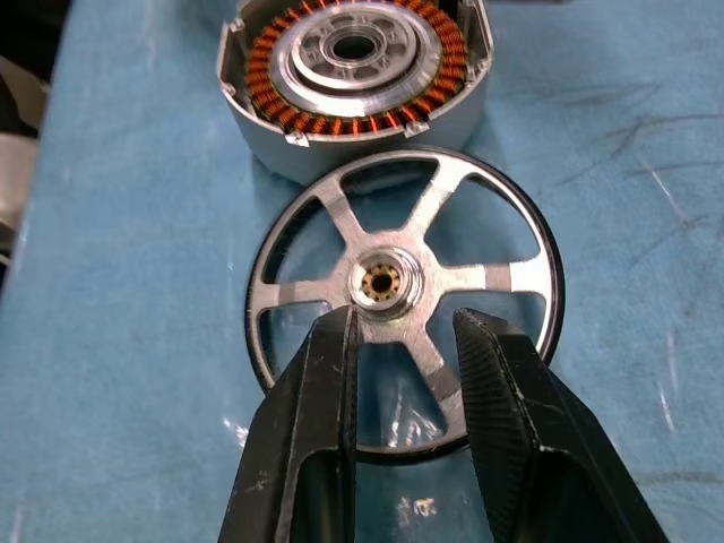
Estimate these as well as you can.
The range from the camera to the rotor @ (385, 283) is 11.2 cm.
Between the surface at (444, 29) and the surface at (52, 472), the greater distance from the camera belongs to the surface at (444, 29).
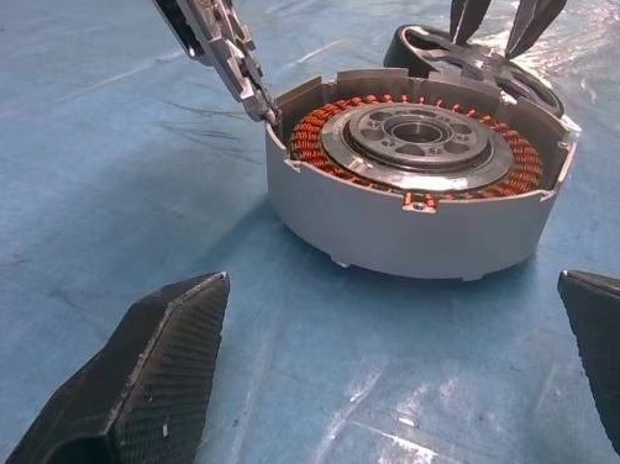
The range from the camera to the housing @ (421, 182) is 12.9 cm.
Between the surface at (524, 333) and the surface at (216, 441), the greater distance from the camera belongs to the surface at (524, 333).
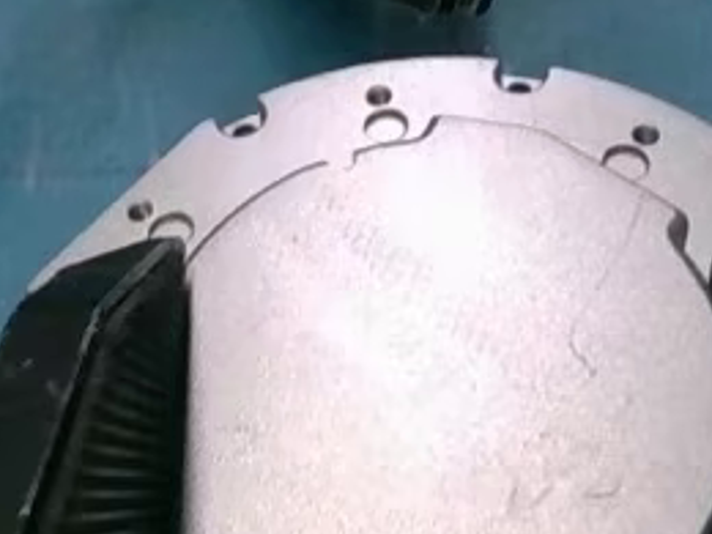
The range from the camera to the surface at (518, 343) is 9.7 cm.
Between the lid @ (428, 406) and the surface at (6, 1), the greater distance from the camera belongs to the surface at (6, 1).
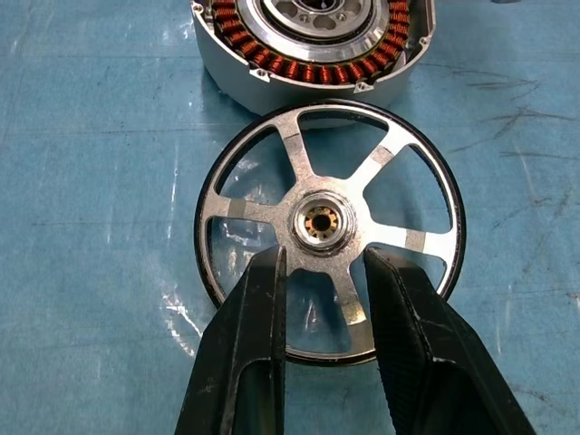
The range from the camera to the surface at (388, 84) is 12.5 cm.
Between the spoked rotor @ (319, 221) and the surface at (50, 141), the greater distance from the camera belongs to the surface at (50, 141).
